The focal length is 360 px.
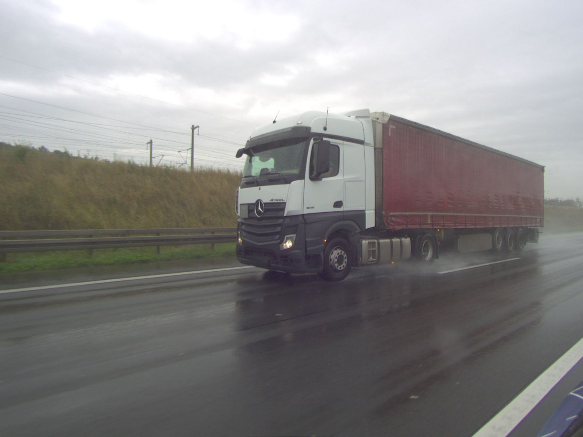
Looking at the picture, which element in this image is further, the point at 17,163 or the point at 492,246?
the point at 17,163

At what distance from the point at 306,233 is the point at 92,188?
12.2m

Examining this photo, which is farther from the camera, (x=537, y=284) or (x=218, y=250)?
(x=218, y=250)

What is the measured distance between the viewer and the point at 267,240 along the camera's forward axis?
846 centimetres

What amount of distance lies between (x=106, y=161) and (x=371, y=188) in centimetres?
1508

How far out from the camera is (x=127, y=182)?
1745 centimetres

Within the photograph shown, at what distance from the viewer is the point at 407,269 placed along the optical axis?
939 cm

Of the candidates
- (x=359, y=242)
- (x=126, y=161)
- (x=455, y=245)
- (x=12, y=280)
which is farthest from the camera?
(x=126, y=161)

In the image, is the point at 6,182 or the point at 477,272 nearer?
the point at 477,272

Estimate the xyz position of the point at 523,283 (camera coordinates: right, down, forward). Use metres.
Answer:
(5.10, 1.37, 7.98)

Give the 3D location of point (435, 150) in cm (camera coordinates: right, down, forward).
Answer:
(427, -194, 1071)

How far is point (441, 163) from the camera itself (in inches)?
431

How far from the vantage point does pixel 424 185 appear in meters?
10.3

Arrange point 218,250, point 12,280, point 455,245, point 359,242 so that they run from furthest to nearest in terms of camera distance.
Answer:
point 218,250
point 455,245
point 12,280
point 359,242

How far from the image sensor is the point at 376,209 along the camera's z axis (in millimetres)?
8915

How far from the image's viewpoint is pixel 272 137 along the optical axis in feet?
29.2

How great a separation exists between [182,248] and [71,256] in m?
3.90

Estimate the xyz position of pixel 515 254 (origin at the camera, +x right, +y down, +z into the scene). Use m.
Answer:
(8.56, 1.33, 13.86)

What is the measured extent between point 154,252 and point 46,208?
16.4 ft

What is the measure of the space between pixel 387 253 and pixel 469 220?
16.1ft

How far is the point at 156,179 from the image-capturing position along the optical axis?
18.8 metres

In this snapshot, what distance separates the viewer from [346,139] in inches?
325

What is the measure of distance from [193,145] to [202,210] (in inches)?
854
